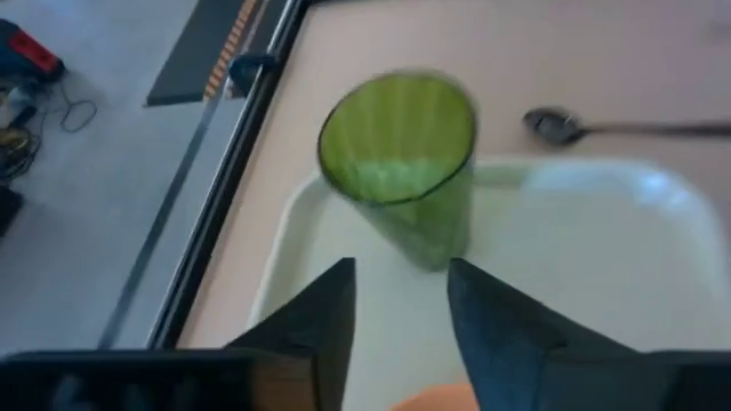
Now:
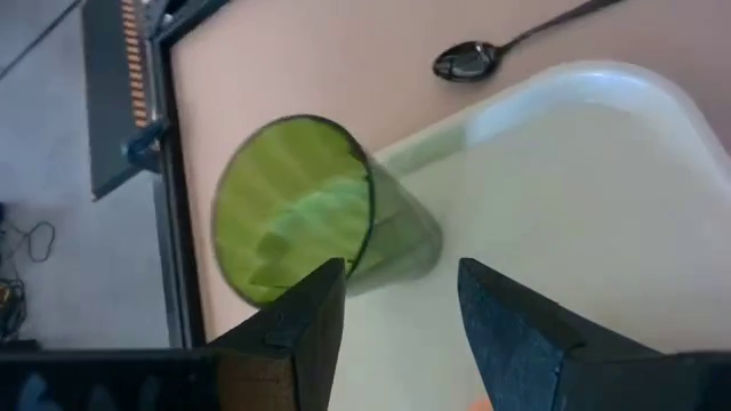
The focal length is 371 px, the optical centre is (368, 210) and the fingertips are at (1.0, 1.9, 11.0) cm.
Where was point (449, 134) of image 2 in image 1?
[515, 171]
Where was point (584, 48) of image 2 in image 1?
[658, 157]
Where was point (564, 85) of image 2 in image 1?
[629, 175]
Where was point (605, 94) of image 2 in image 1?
[659, 198]
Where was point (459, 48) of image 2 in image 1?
[552, 113]
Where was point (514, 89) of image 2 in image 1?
[586, 159]
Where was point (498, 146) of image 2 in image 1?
[550, 200]
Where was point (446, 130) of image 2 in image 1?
[513, 167]
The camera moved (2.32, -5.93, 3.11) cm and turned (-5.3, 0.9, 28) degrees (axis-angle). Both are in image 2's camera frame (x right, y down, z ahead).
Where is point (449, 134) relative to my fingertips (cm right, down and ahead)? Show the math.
In image 1: (515, 171)
Lens distortion: small
Without the rotation = (515, 171) rotated by (5.3, -0.9, -28) degrees = (467, 73)
Parallax in y = 73 - 134 = -61 px
Pixels from centre = 73 - 210 = -137 px
Depth = (focal length × move down - pixels from centre × move ahead) / parallax = (371 × (-5.93) - (-137) × 3.11) / (-61) = (-2200.03 - (-426.07)) / (-61) = -1773.96 / (-61) = 29.1 cm
Right of the camera = (x - centre x) × depth / focal length = (449 - 368) × 29.1 / 371 = 6.4 cm
Down from the camera = (y - centre y) × depth / focal length = (134 - 210) × 29.1 / 371 = -6.0 cm
Offset = (right, down, depth) - fingertips = (6.4, -6.0, 29.1) - (1.0, 1.9, 11.0) = (5.4, -7.9, 18.1) cm
If I closed now, would that point be between the fingertips? no
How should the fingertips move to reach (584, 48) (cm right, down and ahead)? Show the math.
In image 1: (658, 157)
Lens distortion: small
Without the rotation = (658, 157) rotated by (5.3, -0.9, -28) degrees = (591, -9)
Parallax in y = -9 - 48 = -57 px
Pixels from centre = -9 - 210 = -219 px
Depth = (focal length × move down - pixels from centre × move ahead) / parallax = (371 × (-5.93) - (-219) × 3.11) / (-57) = (-2200.03 - (-681.09)) / (-57) = -1518.94 / (-57) = 26.6 cm
Right of the camera ≈ 15.6 cm
Down from the camera ≈ -11.8 cm
Offset = (right, down, depth) - fingertips = (15.6, -11.8, 26.6) - (1.0, 1.9, 11.0) = (14.6, -13.7, 15.6) cm
If I closed now, would that point be between the fingertips? no
